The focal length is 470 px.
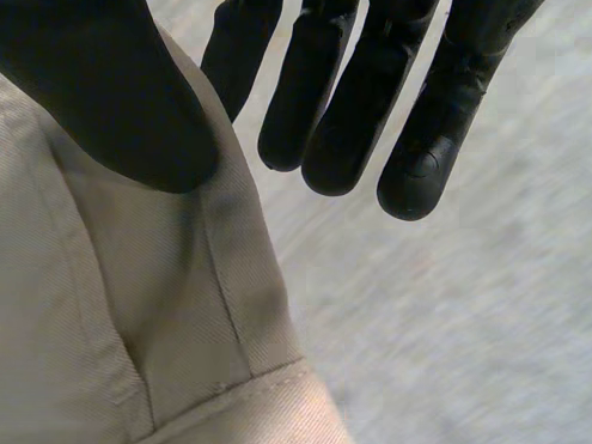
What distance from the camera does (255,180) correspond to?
2.507 ft

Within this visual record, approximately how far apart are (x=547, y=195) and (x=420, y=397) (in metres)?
0.31

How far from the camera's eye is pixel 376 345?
67.8cm

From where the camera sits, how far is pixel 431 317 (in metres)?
0.66

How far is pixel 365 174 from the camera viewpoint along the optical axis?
0.70 m

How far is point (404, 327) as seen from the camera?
2.185ft

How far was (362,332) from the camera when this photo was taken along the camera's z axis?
68.6 cm

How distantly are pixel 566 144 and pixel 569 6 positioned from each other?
0.592ft

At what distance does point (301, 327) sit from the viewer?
2.356 ft

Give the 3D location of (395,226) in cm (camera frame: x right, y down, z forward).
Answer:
(14.0, 0.6, 68.0)

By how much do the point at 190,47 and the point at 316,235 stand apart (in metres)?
0.41

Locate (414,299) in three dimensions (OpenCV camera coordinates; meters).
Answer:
(0.162, 0.106, 0.664)

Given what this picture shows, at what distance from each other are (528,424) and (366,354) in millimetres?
210

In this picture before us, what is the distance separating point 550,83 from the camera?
621 mm

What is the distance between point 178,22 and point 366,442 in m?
0.76

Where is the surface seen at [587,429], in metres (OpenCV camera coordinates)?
(0.343, 0.244, 0.585)

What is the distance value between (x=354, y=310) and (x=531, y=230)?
0.839ft

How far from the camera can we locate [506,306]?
623mm
